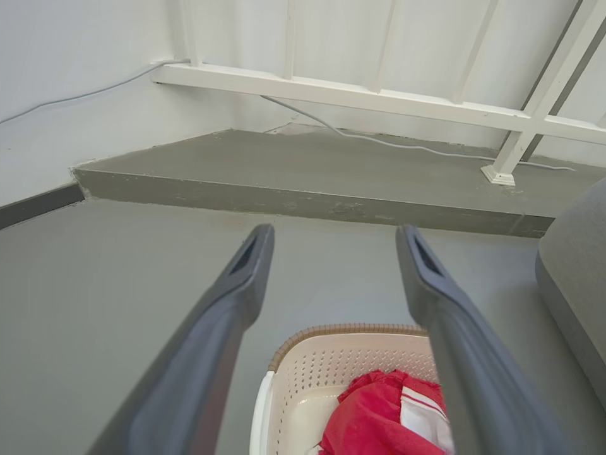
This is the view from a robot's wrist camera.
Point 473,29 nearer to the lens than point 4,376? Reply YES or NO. NO
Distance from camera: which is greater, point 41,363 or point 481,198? point 481,198
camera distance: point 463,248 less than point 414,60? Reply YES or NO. YES
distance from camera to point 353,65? 83.7 cm
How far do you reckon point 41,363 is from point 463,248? 79.7 cm
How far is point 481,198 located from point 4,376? 93.6 cm
